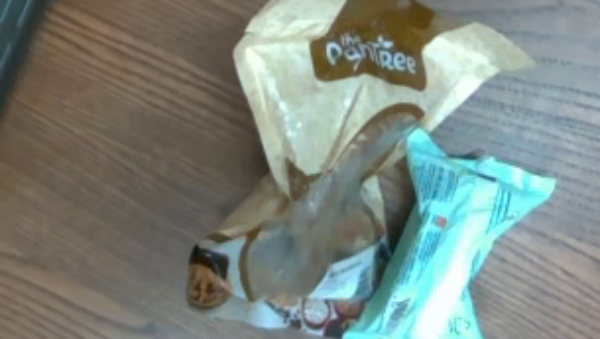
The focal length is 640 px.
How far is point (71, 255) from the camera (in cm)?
41.7
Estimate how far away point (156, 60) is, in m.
0.405
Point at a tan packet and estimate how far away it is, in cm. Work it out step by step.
Pixel: (353, 60)
Endpoints: (207, 311), (418, 2)
Apparent size = sqrt((418 - 207)^2 + (311 - 2)^2) = 374 px
True size ≈ 18.6 cm
Distance from the camera = focal length * true size / apparent size = 640 * 18.6 / 374 = 31.8 cm
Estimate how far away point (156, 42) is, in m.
0.405
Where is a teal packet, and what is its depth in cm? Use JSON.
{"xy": [475, 192], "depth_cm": 33.4}
